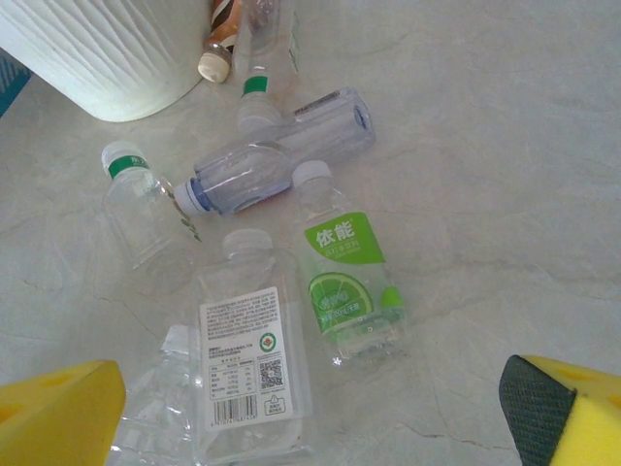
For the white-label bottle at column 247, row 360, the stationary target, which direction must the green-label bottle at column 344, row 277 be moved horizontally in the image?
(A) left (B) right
A
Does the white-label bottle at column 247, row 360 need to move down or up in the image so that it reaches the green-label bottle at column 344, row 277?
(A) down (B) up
B
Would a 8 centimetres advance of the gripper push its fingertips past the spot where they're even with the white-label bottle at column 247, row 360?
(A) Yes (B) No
B
